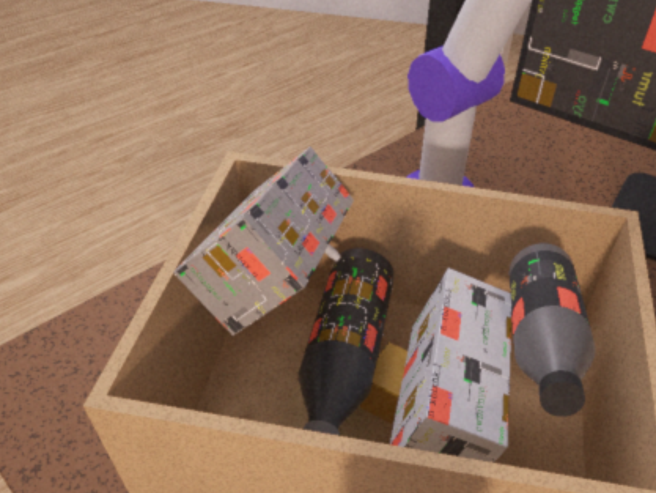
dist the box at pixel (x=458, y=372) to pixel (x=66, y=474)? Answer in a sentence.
My estimate is 36.6 centimetres.
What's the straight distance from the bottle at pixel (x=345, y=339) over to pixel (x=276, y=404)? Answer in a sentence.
They're about 12.8 centimetres apart.
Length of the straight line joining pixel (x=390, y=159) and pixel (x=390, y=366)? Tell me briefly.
Somewhere around 41.1 centimetres.
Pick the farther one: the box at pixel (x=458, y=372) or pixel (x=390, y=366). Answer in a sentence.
The farther one is pixel (x=390, y=366).
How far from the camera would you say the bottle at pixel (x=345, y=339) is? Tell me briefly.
About 55.4 centimetres from the camera.
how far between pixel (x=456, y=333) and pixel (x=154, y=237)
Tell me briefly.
roughly 133.8 centimetres
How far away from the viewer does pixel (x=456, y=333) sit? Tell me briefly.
Estimated at 51.6 centimetres.
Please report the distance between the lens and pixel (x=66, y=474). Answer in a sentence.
That's 58.7 centimetres.
